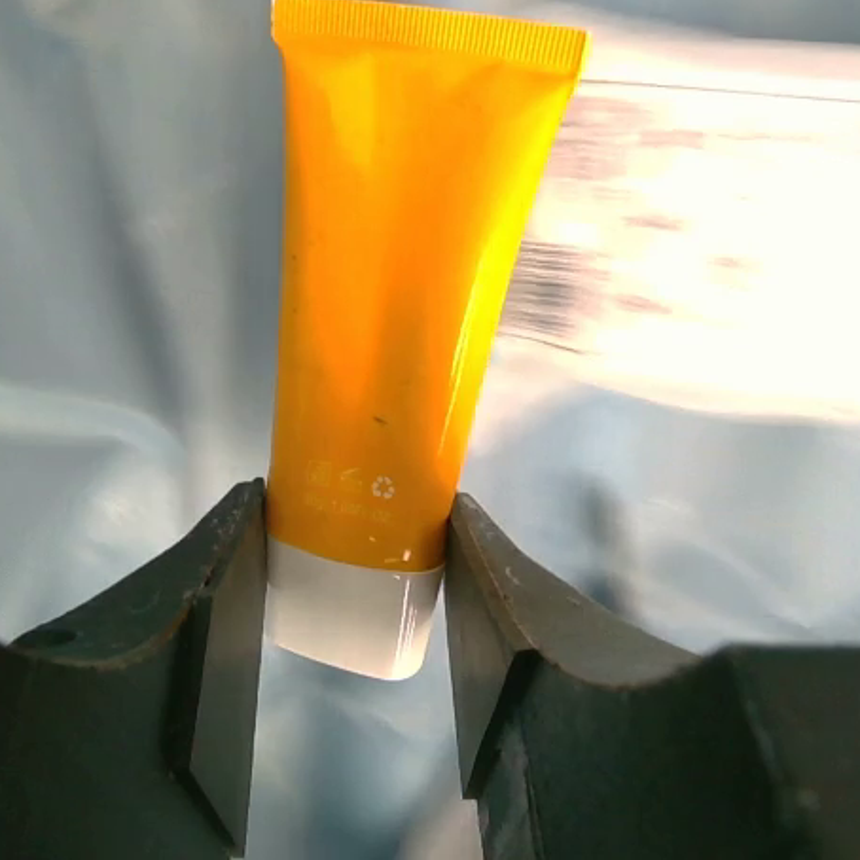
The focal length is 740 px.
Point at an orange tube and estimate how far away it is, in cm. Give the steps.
Position in the image: (398, 292)
Edge pixels: (338, 667), (431, 10)
Apparent size = √((431 − 338)² + (667 − 10)²) = 664 px
Actual size ≈ 11.3 cm
Distance = focal length × actual size / apparent size = 740 × 11.3 / 664 = 12.6 cm
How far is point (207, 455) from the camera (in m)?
0.180
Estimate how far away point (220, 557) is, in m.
0.101
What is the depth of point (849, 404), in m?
0.151
